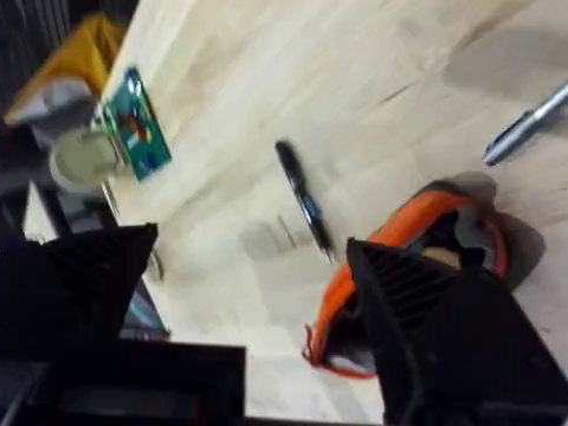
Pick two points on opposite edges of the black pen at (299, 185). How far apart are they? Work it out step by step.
Actual span ≈ 14.9 cm
Opposite edges: (280, 141), (333, 261)
Span in pixels = √((333 − 280)² + (261 − 141)²) = 131 px
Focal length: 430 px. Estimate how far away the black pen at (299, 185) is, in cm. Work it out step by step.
Depth = focal length × actual span / span in pixels = 430 × 14.9 / 131 = 48.9 cm
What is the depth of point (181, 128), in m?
0.625
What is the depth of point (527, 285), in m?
0.333
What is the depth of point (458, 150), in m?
0.332
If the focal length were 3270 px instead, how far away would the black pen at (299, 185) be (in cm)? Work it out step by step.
Depth = focal length × actual span / span in pixels = 3270 × 14.9 / 131 = 371.9 cm
